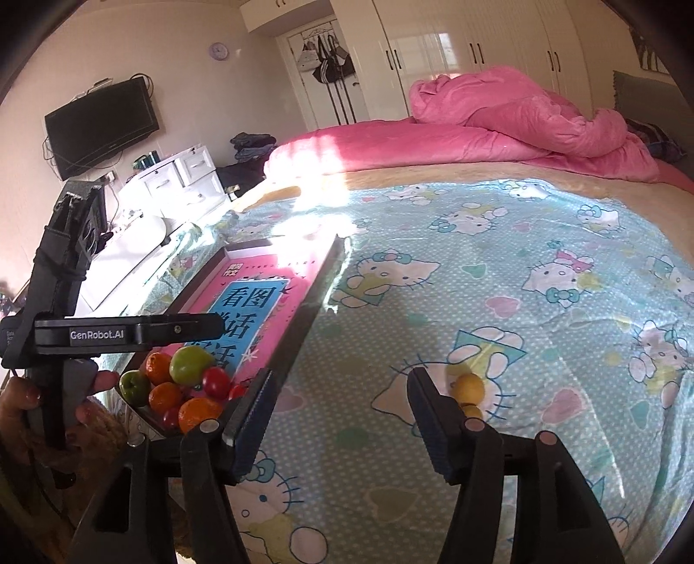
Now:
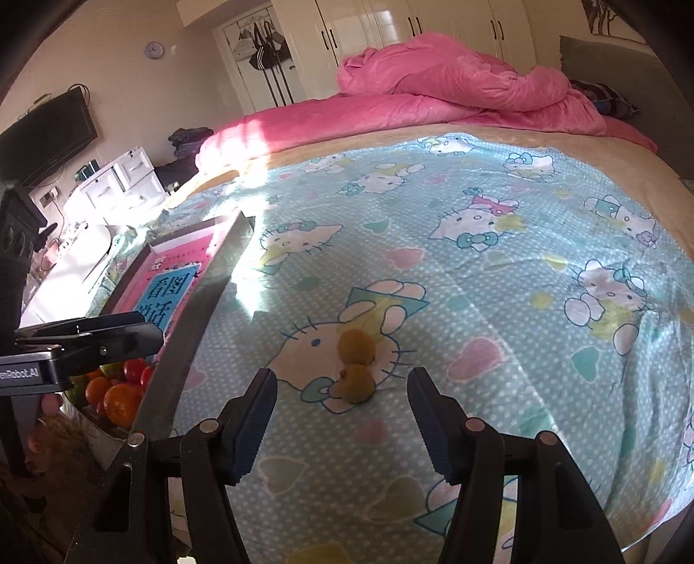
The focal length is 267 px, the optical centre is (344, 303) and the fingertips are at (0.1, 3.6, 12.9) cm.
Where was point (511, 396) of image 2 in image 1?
[588, 438]
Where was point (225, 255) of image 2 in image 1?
[320, 275]
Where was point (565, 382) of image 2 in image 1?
[625, 429]
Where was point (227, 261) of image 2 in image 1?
[322, 282]
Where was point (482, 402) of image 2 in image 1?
[568, 442]
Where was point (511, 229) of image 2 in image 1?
[589, 288]
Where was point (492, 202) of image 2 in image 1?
[572, 258]
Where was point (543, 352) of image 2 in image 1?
[611, 403]
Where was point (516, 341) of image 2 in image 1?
[594, 393]
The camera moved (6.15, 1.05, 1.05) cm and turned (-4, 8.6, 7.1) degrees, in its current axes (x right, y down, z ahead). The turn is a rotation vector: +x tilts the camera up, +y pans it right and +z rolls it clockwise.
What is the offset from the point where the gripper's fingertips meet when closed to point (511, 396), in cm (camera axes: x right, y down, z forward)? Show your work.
Match in image 1: (588, 438)
Lens distortion: too large to triangulate
Depth ≈ 12.1 cm
Right of the camera ≈ 9.3 cm
Down from the camera ≈ 5.2 cm
From the fingertips = (right, down, depth) - fingertips = (9.3, 5.2, 12.1) - (0.1, 3.6, 12.9) = (9.2, 1.6, -0.8) cm
Between the fingers? no
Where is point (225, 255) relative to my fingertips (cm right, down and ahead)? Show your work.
Match in image 1: (320, 275)
Lens distortion: too large to triangulate
Depth ≈ 27.5 cm
Right of the camera ≈ -13.3 cm
Down from the camera ≈ -5.4 cm
From the fingertips = (right, down, depth) - fingertips = (-13.3, -5.4, 27.5) - (0.1, 3.6, 12.9) = (-13.4, -9.0, 14.6) cm
Between the fingers? no
